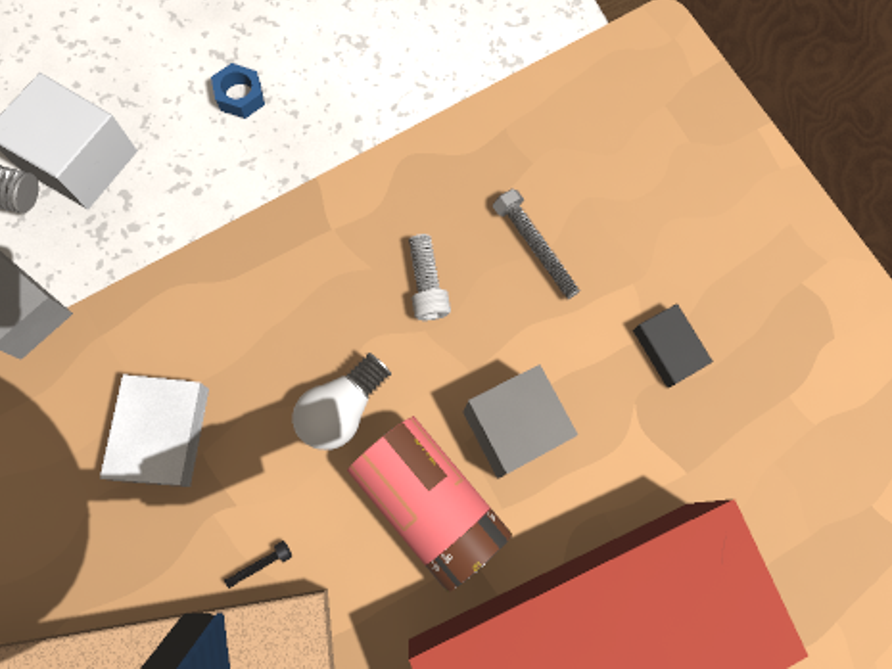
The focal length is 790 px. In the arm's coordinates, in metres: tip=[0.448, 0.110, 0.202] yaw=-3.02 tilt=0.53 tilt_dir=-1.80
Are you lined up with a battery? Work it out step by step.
Battery: pixel (430, 503)
Where the gripper would land: (475, 568)
Gap right in the image ≈ -0.020 m
Gap up in the image ≈ 0.025 m
Image right, in the arm's axes = (cos(yaw), sin(yaw)) = (cos(-3.02), sin(-3.02)) = (-0.993, -0.121)
Image up, in the arm's axes = (-sin(yaw), cos(yaw)) = (0.121, -0.993)
Move = gap right × image right + gap up × image up = -0.020 × (-0.993, -0.121) + 0.025 × (0.121, -0.993) = (0.023, -0.022) m
New position = tip + move = (0.448, 0.110) + (0.023, -0.022) = (0.471, 0.088) m
Distance to move = √(0.023² + (-0.022)²) = 0.032 m
Lined up (within 0.02 m)? 0.032 ≥ 0.02, so no
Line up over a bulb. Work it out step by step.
Bulb: pixel (338, 405)
Where the gripper would land: (475, 568)
Gap right in the image ≈ -0.056 m
Gap up in the image ≈ 0.062 m
Image right, in the arm's axes = (cos(yaw), sin(yaw)) = (cos(-3.02), sin(-3.02)) = (-0.993, -0.121)
Image up, in the arm's axes = (-sin(yaw), cos(yaw)) = (0.121, -0.993)
Move = gap right × image right + gap up × image up = -0.056 × (-0.993, -0.121) + 0.062 × (0.121, -0.993) = (0.063, -0.055) m
New position = tip + move = (0.448, 0.110) + (0.063, -0.055) = (0.511, 0.055) m
Distance to move = √(0.063² + (-0.055)²) = 0.084 m
Lined up to begin with (within 0.02 m)? 0.084 ≥ 0.02, so no
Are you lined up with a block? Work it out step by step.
Block: pixel (633, 606)
Where the gripper would land: (475, 568)
Gap right in the image ≈ 0.052 m
Gap up in the image ≈ -0.011 m
Image right, in the arm's axes = (cos(yaw), sin(yaw)) = (cos(-3.02), sin(-3.02)) = (-0.993, -0.121)
Image up, in the arm's axes = (-sin(yaw), cos(yaw)) = (0.121, -0.993)
Move = gap right × image right + gap up × image up = 0.052 × (-0.993, -0.121) + (-0.011) × (0.121, -0.993) = (-0.053, 0.005) m
New position = tip + move = (0.448, 0.110) + (-0.053, 0.005) = (0.395, 0.115) m
Distance to move = √((-0.053)² + 0.005²) = 0.053 m
Lined up (within 0.02 m)? 0.053 ≥ 0.02, so no
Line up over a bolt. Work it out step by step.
Bolt: pixel (279, 554)
Where the gripper would land: (475, 568)
Gap right in the image ≈ -0.076 m
Gap up in the image ≈ 0.006 m
Image right, in the arm's axes = (cos(yaw), sin(yaw)) = (cos(-3.02), sin(-3.02)) = (-0.993, -0.121)
Image up, in the arm's axes = (-sin(yaw), cos(yaw)) = (0.121, -0.993)
Move = gap right × image right + gap up × image up = -0.076 × (-0.993, -0.121) + 0.006 × (0.121, -0.993) = (0.076, 0.003) m
New position = tip + move = (0.448, 0.110) + (0.076, 0.003) = (0.524, 0.113) m
Distance to move = √(0.076² + 0.003²) = 0.076 m
Lined up to begin with (within 0.02 m)? 0.076 ≥ 0.02, so no
